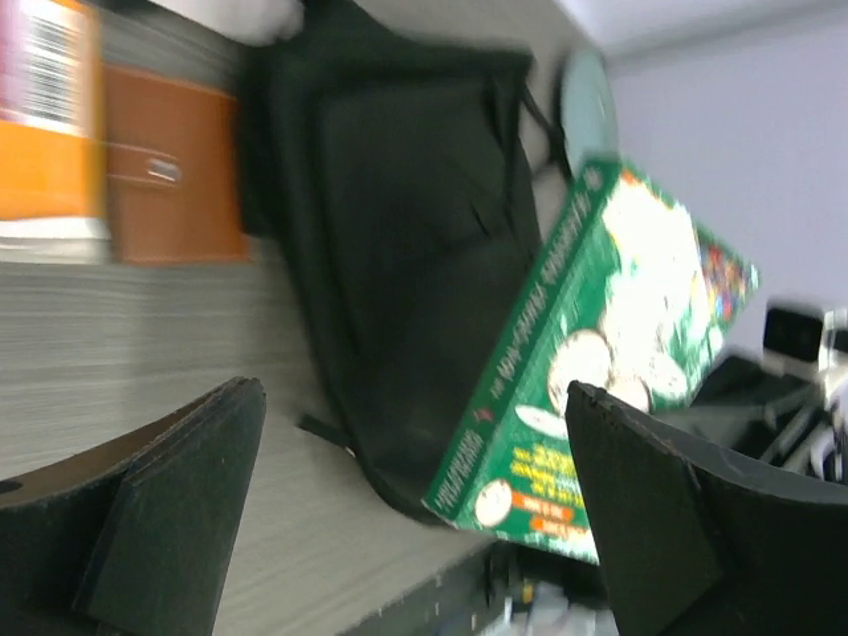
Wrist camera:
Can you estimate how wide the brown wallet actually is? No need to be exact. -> 71 mm.
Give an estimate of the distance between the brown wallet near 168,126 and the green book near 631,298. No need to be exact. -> 267 mm.
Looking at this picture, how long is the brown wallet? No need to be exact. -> 100 mm.
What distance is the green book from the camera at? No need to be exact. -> 272 mm.
